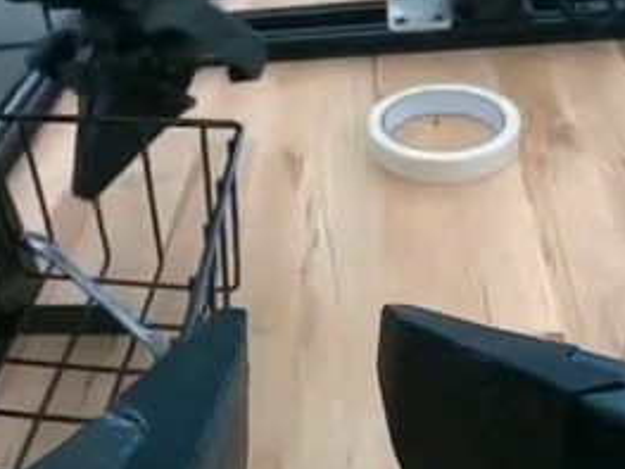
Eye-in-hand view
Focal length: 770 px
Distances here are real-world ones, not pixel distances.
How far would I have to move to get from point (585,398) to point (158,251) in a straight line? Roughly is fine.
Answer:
It comes to 0.42 m.
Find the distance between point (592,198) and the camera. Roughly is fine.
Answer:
It's about 0.48 m away.
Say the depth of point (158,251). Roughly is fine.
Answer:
I'd estimate 0.47 m.
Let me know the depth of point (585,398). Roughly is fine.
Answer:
0.06 m from the camera.
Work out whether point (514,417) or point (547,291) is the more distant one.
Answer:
It's point (547,291).
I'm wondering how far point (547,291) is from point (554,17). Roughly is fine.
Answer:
That's roughly 0.31 m.
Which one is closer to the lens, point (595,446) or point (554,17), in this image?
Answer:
Point (595,446), I think.
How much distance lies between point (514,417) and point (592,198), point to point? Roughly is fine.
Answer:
About 0.43 m.
